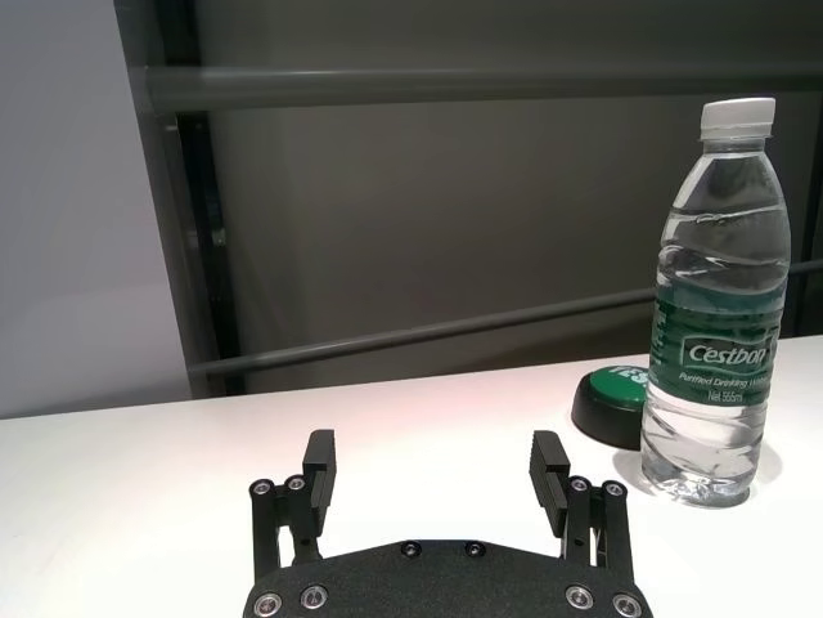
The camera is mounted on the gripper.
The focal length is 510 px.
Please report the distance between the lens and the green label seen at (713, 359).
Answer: 26.0 centimeters.
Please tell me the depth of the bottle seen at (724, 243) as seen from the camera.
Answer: 24.7 centimeters.
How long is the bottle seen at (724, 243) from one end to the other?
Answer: 21.7 centimeters.
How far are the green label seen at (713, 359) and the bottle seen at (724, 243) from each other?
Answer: 6.0 centimeters.
